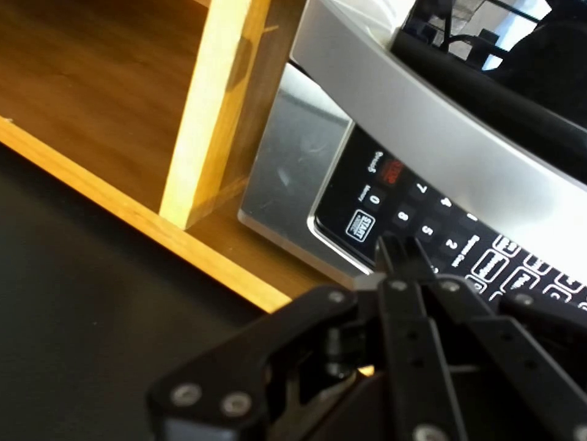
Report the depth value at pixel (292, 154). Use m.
~0.239 metres

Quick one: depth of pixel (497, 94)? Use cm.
~19.2 centimetres

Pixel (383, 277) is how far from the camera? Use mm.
~141 millimetres

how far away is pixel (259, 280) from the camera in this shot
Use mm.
~262 millimetres

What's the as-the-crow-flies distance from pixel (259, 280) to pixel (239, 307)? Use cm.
~3.1 centimetres

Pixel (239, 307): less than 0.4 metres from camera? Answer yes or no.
yes

